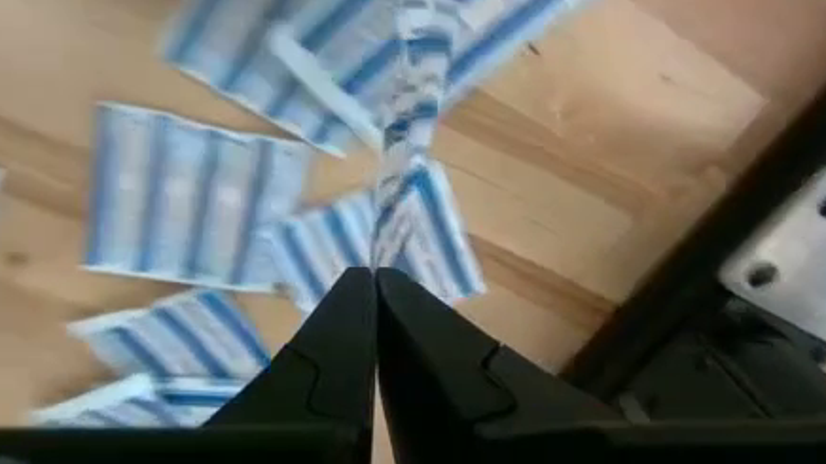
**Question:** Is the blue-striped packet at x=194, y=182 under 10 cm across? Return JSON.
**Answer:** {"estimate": true}

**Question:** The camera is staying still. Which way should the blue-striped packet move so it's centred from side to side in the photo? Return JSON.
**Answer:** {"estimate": "right"}

